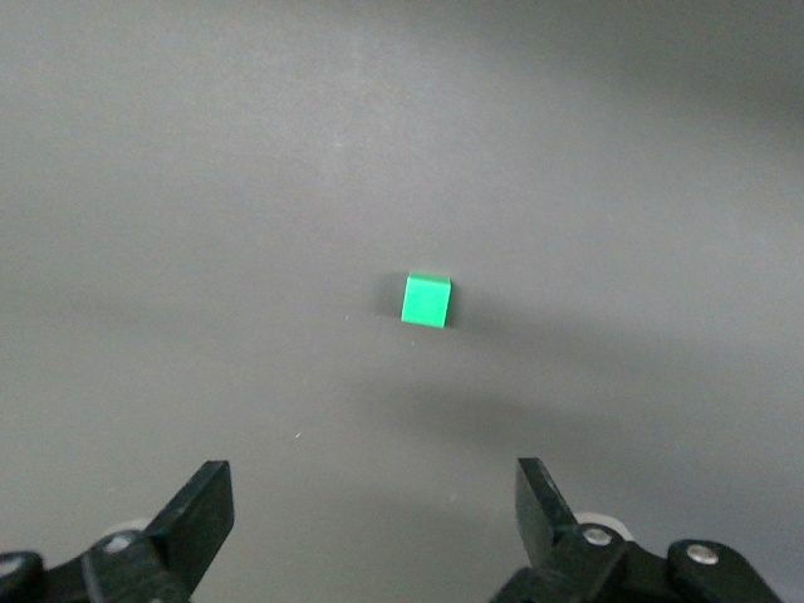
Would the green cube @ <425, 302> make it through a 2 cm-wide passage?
No

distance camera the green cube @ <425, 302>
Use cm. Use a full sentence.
From the viewpoint of this photo, the green cube @ <425, 302> is 39.7 cm away.

